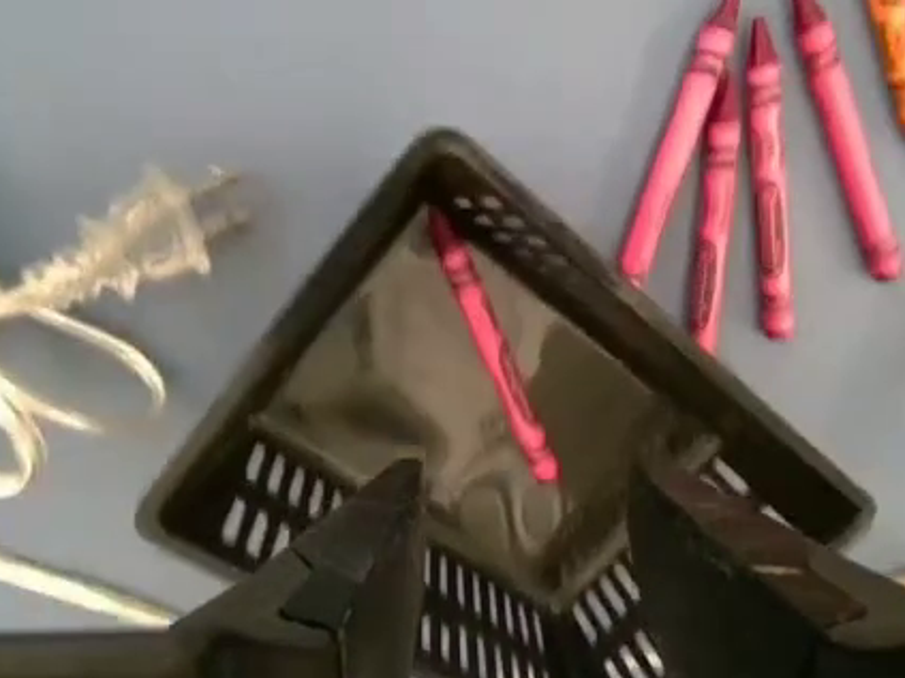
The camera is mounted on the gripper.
Tell me how much farther the gripper must advance to line up with the small black basket at <503, 458>. (Unit: m) Roughly is fine. Return JSON.
Answer:
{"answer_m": 0.10}
Is the robot's tool lined up with the small black basket at <503, 458>, allowing 0.02 m of error? Return JSON.
Answer:
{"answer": false}
